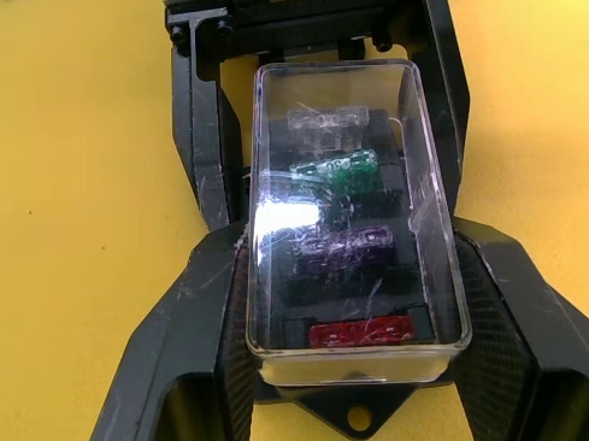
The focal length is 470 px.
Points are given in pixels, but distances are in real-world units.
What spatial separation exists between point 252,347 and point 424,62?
9.1 cm

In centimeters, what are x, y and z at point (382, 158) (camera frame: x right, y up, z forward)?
(1.9, 1.4, 10.2)

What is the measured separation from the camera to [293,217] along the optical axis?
93mm

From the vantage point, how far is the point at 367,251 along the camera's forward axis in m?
0.09

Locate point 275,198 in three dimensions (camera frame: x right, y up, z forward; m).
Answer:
(-0.004, 0.005, 0.095)

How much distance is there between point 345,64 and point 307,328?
62 mm

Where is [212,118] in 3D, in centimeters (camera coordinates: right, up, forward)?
(-2.2, 2.7, 12.3)

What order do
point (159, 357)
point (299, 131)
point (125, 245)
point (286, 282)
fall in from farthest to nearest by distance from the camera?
point (125, 245)
point (299, 131)
point (286, 282)
point (159, 357)

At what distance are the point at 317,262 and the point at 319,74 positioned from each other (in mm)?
47

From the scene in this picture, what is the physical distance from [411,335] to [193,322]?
0.117 ft

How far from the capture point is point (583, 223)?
13.0 cm

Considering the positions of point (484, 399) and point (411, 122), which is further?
point (411, 122)

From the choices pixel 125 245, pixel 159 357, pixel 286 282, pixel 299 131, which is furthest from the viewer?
pixel 125 245

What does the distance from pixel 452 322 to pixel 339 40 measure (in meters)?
0.10

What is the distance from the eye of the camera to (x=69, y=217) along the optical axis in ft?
0.47

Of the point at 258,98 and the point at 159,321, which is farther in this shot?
the point at 258,98

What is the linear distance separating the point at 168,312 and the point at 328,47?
10.5 cm

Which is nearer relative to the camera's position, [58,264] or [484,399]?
[484,399]

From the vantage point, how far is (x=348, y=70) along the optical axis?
4.25 inches

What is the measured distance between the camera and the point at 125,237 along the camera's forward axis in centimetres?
13.8

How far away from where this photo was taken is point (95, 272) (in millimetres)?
135

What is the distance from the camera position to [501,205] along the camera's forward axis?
0.438ft

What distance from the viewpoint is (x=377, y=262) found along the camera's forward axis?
0.09 meters
